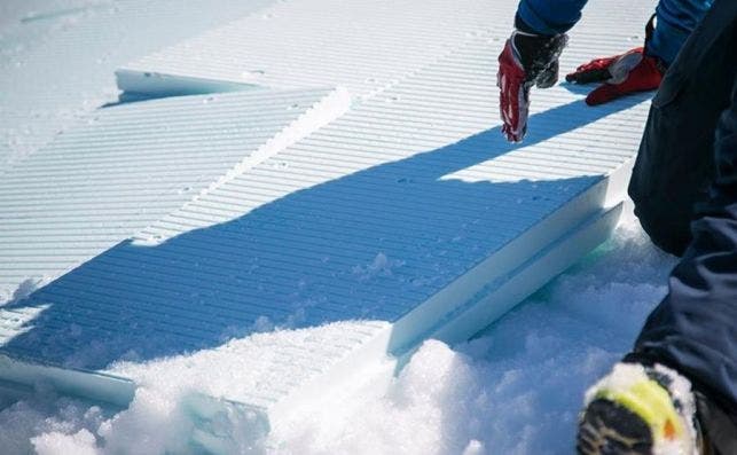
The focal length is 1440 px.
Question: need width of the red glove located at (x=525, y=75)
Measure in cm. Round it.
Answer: 11

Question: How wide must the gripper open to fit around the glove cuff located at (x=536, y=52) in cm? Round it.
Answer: 9

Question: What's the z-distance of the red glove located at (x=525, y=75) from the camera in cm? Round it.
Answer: 284

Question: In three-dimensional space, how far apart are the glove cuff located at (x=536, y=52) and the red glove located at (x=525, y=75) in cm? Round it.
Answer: 5

